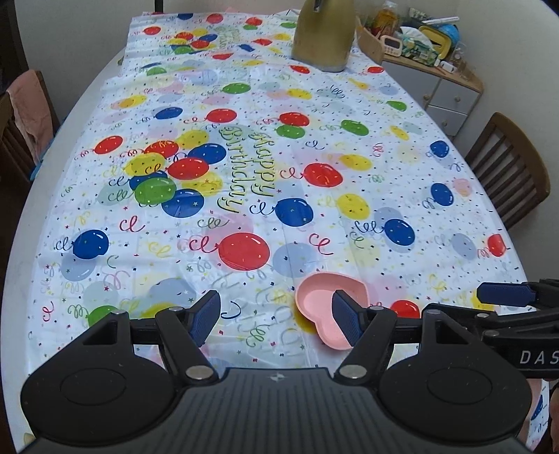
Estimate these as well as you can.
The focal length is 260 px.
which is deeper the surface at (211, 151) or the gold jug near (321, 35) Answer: The gold jug near (321, 35).
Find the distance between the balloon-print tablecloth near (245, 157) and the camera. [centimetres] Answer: ~33.6 centimetres.
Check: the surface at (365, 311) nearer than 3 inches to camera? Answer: No.
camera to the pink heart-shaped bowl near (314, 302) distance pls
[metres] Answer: ~0.238 metres.
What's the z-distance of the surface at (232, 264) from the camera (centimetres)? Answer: ~25.5 centimetres.
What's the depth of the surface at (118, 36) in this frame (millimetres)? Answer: ~593 millimetres.
